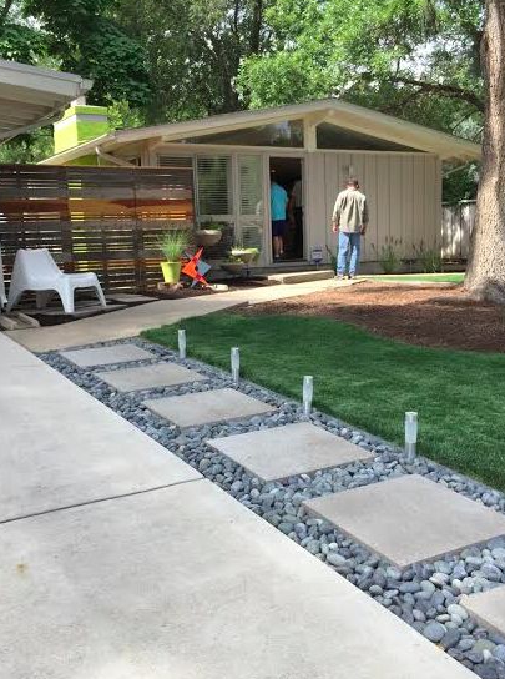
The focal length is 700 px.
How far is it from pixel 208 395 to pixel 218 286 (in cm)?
658

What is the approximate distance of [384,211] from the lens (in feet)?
48.5

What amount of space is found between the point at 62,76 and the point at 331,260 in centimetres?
779

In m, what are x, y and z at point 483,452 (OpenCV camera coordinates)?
(1.17, 0.57, 3.53)

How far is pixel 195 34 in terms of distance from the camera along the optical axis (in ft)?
75.0

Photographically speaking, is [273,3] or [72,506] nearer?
[72,506]

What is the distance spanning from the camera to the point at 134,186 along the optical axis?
10570 millimetres

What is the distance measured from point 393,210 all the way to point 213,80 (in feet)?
38.4

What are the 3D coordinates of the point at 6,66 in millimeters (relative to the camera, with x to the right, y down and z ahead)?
(-2365, -2625, 6962)

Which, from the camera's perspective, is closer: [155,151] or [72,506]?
[72,506]

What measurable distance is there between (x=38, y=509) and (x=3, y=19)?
19.2 metres

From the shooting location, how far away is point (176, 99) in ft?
78.2

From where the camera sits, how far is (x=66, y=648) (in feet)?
6.48

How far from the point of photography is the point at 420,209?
50.0 feet

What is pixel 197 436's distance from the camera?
3937mm

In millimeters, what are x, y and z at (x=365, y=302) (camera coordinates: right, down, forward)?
(1396, -451, 8633)

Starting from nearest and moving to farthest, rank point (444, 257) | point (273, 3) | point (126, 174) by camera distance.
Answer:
point (126, 174)
point (444, 257)
point (273, 3)

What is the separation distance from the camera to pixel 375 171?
14.6 metres

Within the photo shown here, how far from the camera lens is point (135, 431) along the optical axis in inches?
156

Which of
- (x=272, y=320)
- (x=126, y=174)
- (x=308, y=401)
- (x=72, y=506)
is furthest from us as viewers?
(x=126, y=174)

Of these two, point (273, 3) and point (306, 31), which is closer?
point (306, 31)

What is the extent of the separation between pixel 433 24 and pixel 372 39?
4106mm

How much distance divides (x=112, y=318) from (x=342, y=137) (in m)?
7.60
